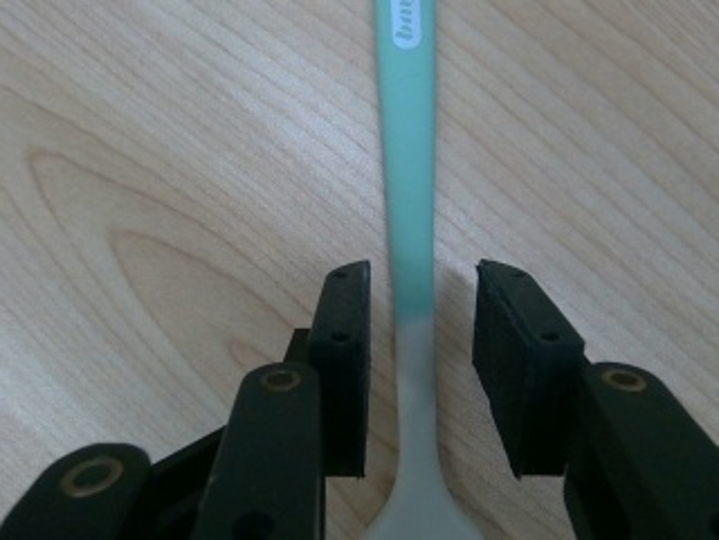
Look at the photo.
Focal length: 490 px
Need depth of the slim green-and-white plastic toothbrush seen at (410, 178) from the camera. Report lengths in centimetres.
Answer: 11.9
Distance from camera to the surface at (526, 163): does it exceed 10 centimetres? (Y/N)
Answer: Y
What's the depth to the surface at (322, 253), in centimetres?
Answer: 12.3
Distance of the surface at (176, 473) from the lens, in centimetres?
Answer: 6.4
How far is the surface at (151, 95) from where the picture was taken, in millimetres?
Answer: 125
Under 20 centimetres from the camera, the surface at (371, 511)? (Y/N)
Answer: Y
